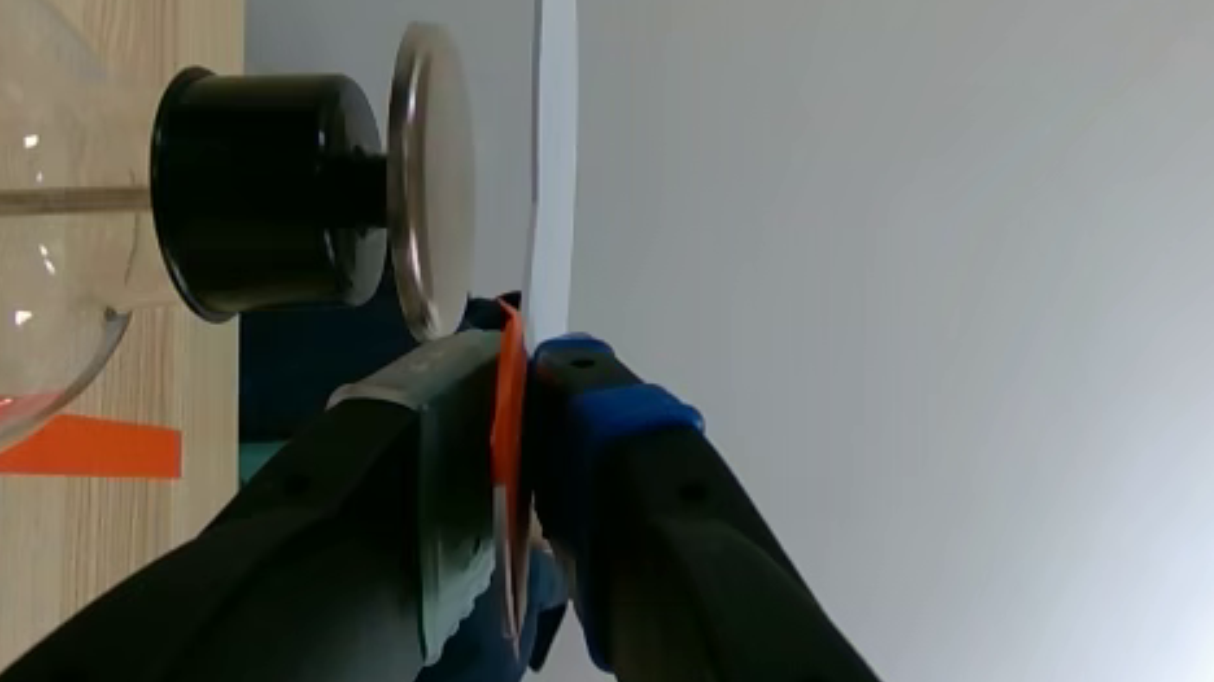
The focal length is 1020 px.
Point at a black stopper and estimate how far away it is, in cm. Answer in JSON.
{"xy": [268, 164], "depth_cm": 14.0}
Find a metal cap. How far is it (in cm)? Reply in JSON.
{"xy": [429, 169], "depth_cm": 14.8}
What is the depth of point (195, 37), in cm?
43.6
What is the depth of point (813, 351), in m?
1.09
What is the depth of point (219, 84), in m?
0.15
